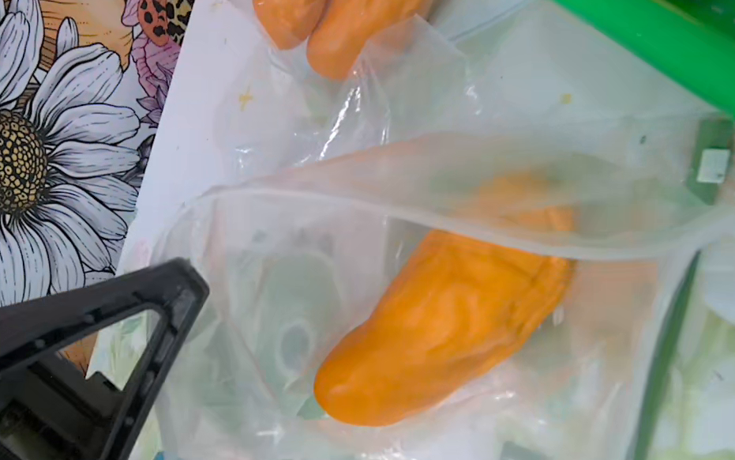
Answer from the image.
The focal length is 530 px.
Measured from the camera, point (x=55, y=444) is 5.9 inches away.
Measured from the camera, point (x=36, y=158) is 21.8 inches away.
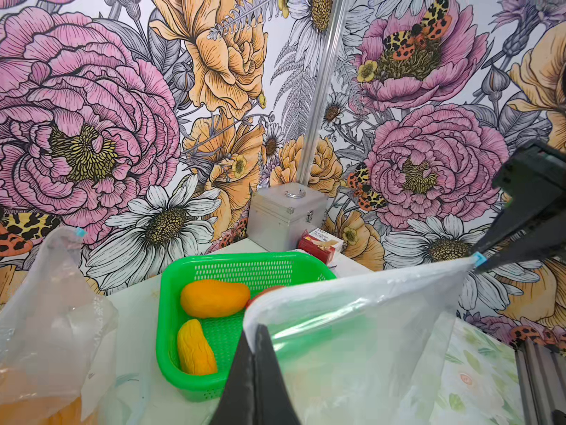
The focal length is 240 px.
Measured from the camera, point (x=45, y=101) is 12.1 inches away.
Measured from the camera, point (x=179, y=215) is 22.7 inches away.
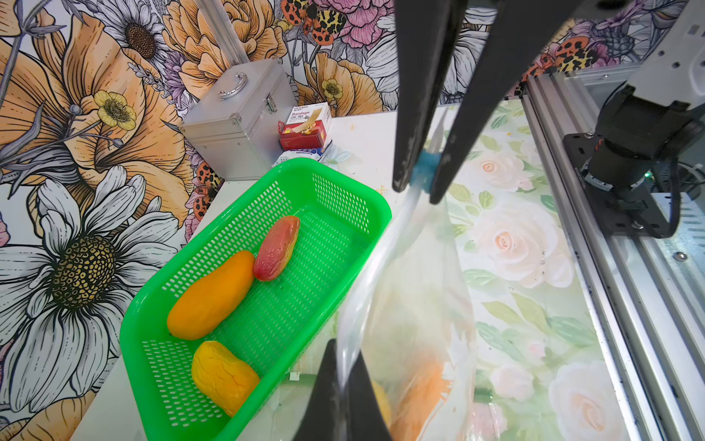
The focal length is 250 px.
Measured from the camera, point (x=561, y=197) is 16.1 inches away.
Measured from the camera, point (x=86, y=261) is 15.7 inches away.
